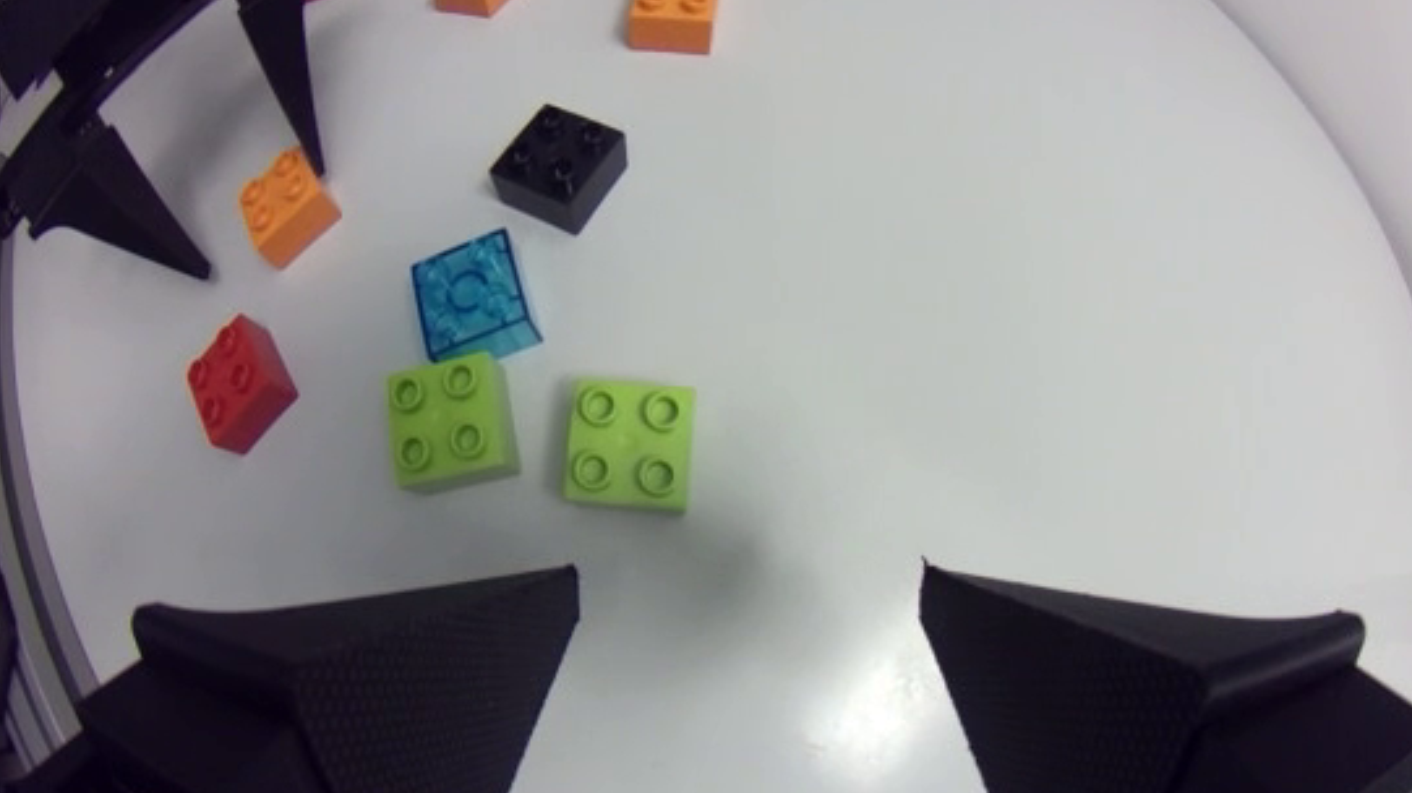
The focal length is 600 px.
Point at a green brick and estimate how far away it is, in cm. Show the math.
Position in the image: (630, 439)
Edges: (623, 508), (634, 381)
Apparent span = sqrt((634 - 623)^2 + (508 - 381)^2) = 127 px
Physical span: about 3.2 cm
Distance from the camera = focal length * physical span / apparent span = 600 * 3.2 / 127 = 15.1 cm
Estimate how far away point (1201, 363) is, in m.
0.203
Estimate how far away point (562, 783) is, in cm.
14.2
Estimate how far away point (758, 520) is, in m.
0.165
